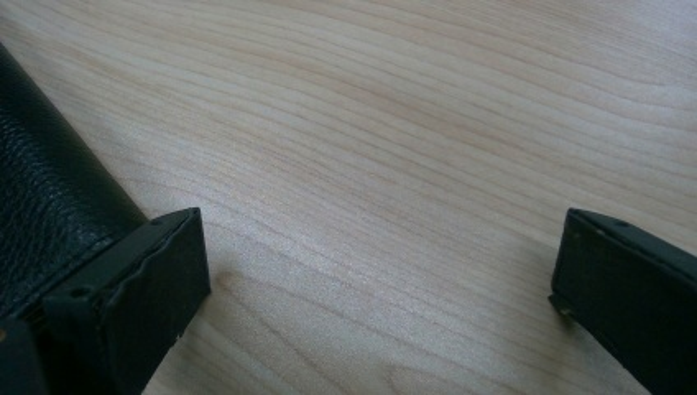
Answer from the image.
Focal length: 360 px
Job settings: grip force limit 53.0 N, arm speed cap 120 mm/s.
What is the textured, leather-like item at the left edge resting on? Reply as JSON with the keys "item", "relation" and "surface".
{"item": "textured leather-like item", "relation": "on", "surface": "wood-grain tabletop"}

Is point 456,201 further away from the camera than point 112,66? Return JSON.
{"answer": false}

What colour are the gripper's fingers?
The gripper's fingers are black.

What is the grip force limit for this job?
53.0 N

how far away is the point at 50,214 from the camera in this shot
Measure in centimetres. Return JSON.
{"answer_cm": 8.5}

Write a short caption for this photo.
Gripper above a wood-grain surface

